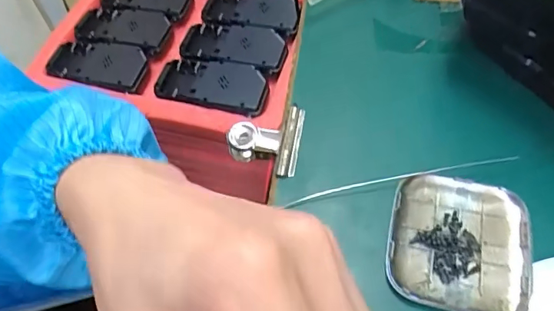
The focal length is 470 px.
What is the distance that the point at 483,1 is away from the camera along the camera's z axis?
0.296m

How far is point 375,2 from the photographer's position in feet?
1.187

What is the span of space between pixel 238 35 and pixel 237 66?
47mm

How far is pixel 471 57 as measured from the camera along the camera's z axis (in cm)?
32.6

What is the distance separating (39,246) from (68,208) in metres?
0.043

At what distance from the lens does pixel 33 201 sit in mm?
215

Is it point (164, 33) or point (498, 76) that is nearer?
point (498, 76)

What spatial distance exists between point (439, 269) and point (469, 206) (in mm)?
41

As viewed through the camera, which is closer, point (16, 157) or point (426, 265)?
point (16, 157)

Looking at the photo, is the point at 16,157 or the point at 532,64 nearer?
the point at 16,157

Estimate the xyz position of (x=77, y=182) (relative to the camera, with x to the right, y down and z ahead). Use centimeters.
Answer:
(-8.6, 1.1, 20.3)

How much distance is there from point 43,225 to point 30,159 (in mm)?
31

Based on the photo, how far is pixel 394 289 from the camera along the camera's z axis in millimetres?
237

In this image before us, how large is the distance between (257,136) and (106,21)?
36.2cm

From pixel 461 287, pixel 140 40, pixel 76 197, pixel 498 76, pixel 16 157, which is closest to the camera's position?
pixel 76 197

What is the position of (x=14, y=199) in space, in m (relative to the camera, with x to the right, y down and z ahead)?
(-0.118, 0.020, 0.212)

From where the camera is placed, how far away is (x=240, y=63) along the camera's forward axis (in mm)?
494

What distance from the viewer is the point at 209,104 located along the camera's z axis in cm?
47.0

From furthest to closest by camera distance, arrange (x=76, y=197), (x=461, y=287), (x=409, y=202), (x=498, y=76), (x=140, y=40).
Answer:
(x=140, y=40) > (x=498, y=76) > (x=409, y=202) > (x=461, y=287) > (x=76, y=197)

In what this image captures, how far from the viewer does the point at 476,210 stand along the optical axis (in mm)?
258

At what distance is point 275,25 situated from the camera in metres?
0.527

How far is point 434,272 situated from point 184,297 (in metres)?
0.152

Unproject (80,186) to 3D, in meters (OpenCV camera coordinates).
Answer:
(-0.083, 0.013, 0.200)
